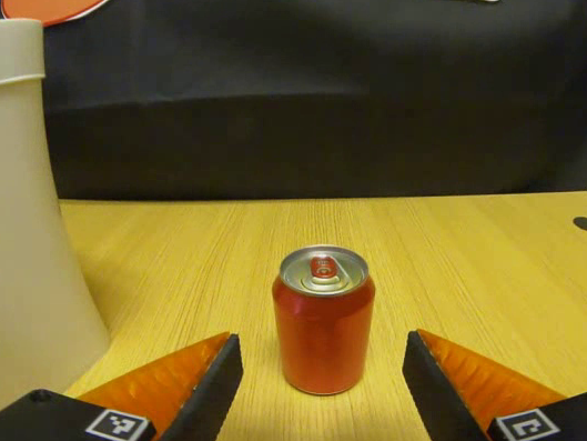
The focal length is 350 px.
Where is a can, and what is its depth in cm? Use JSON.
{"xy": [323, 322], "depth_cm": 17.5}
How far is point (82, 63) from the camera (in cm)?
37.9
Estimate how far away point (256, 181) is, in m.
0.507
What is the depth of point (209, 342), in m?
0.131
